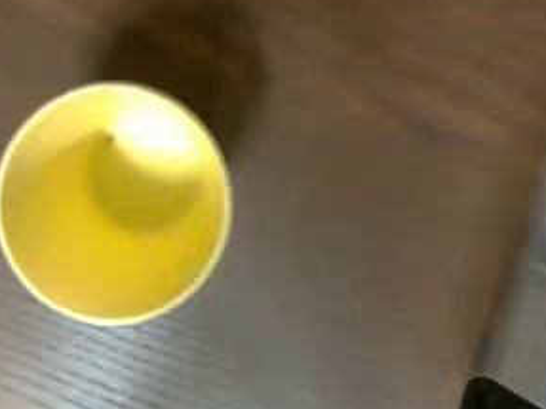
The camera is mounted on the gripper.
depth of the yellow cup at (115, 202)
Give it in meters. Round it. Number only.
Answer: 0.27
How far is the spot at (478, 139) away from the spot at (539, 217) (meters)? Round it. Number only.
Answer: 0.04
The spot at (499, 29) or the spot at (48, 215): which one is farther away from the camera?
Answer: spot at (499, 29)
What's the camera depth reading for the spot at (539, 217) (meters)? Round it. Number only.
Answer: 0.29
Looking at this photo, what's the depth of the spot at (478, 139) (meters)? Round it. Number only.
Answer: 0.29
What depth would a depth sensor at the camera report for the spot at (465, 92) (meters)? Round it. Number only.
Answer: 0.28
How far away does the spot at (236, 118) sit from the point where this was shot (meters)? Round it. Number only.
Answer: 0.27
